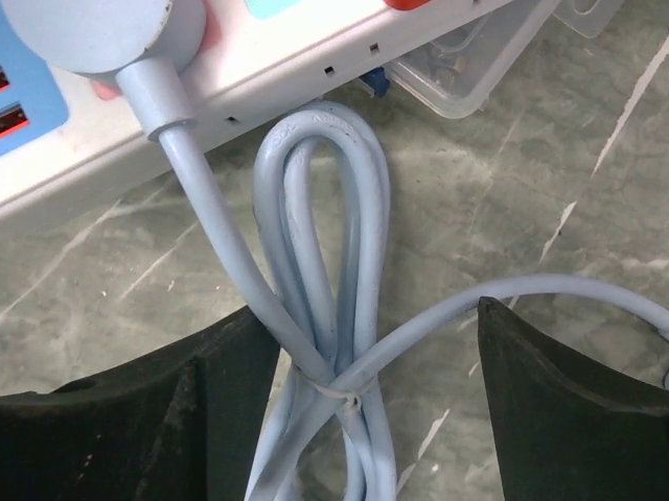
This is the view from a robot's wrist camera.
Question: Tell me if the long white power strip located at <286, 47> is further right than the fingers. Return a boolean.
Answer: False

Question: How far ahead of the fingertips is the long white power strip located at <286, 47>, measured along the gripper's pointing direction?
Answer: 21 mm forward.

